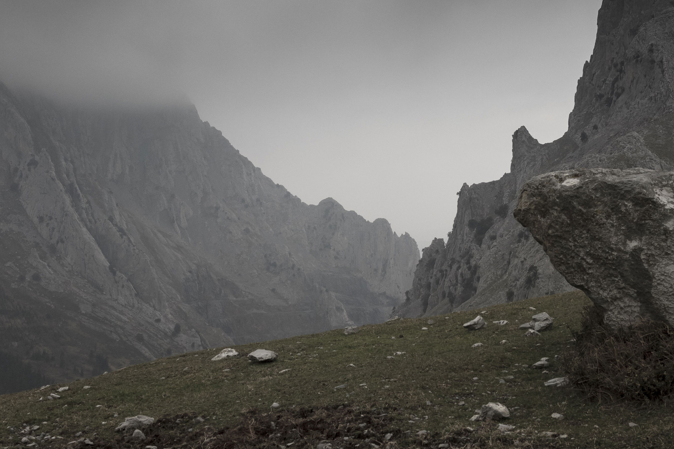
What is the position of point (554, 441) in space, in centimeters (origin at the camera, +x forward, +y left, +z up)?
(1066, -406, -404)

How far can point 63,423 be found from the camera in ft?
59.3

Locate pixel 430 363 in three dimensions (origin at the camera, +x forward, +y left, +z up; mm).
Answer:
(19405, -3156, -4633)

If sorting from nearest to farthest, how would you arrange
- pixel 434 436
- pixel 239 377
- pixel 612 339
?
pixel 434 436 → pixel 612 339 → pixel 239 377

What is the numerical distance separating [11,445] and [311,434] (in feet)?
28.5

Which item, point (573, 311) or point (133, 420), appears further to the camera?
point (573, 311)

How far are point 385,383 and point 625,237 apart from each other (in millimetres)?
7865

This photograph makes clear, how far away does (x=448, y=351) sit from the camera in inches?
829

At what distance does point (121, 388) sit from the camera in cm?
2243

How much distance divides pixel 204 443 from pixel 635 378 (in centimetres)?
977

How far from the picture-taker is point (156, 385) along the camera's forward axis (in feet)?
72.9

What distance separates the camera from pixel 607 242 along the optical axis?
14.6m

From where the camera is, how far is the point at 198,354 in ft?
94.4

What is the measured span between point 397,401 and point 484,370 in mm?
3776

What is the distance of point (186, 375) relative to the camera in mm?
23348

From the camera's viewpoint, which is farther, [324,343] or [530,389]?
[324,343]

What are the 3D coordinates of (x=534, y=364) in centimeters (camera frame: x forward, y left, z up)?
(1716, -591, -420)

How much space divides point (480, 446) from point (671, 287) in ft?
21.3

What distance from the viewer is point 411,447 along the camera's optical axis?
11.4 meters

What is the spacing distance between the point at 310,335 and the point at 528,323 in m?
10.3

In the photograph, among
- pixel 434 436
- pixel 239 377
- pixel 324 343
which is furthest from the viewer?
pixel 324 343

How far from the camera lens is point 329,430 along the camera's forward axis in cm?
1318
